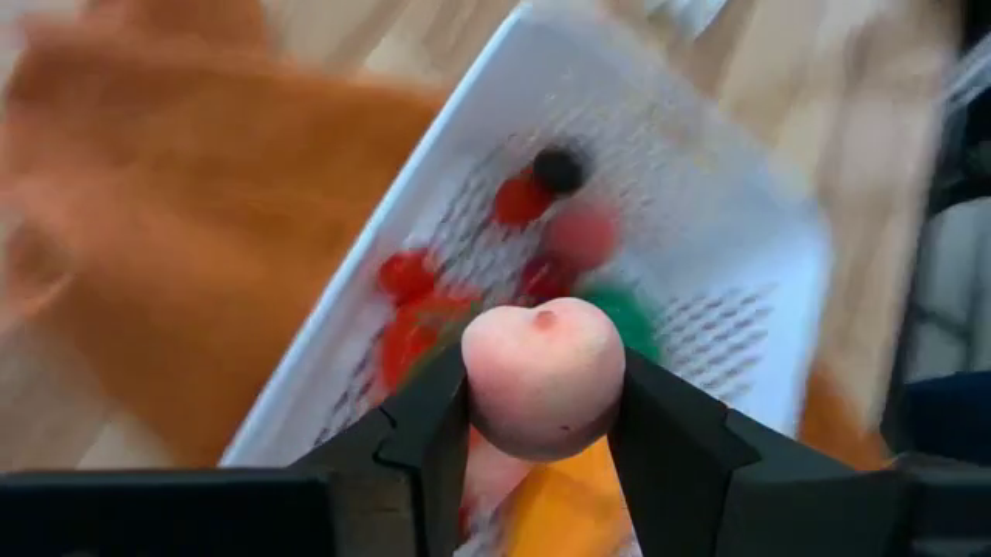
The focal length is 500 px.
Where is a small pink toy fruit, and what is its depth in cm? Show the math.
Pixel: (542, 353)
Opposite edges: (537, 306), (557, 458)
Apparent span = √((557 - 537)² + (458 - 306)²) = 153 px
Physical span ≈ 2.9 cm
Distance = focal length · physical span / apparent span = 500 · 2.9 / 153 = 9.5 cm
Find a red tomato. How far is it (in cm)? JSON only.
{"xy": [408, 277], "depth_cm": 19.8}
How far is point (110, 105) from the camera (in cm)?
18.1
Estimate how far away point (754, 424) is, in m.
0.07
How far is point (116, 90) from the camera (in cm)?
18.0
